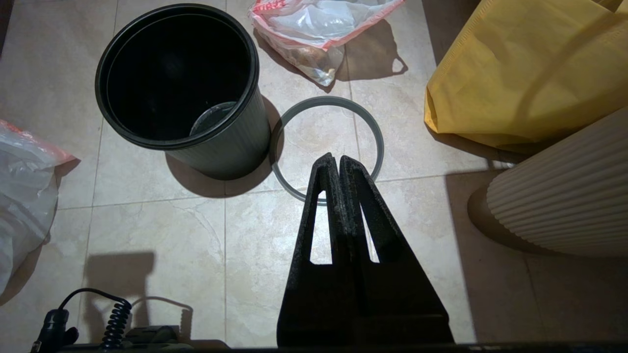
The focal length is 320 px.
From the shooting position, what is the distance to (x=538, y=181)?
0.44m

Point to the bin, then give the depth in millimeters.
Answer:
[176, 79], 630 millimeters

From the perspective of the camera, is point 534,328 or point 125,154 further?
point 125,154

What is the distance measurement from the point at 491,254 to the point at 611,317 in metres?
0.24

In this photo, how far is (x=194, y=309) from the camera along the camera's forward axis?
25.14 inches

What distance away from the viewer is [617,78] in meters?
0.39

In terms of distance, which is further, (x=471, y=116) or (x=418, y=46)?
(x=418, y=46)

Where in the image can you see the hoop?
[326, 146]

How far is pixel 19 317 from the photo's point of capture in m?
0.65

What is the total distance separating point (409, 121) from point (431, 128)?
2.11 inches

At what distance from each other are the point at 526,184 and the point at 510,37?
21.9cm

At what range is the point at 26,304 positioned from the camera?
659 millimetres

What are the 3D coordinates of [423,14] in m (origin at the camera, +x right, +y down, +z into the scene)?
(0.279, -0.417, 0.794)

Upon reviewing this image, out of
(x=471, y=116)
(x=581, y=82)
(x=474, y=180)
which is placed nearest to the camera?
(x=581, y=82)

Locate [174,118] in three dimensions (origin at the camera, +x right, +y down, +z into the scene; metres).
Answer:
(-0.297, -0.128, 0.670)

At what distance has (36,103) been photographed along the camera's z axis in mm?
783

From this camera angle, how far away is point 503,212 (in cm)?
53.9

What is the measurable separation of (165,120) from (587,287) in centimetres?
90.6

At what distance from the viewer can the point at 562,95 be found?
1.488 ft
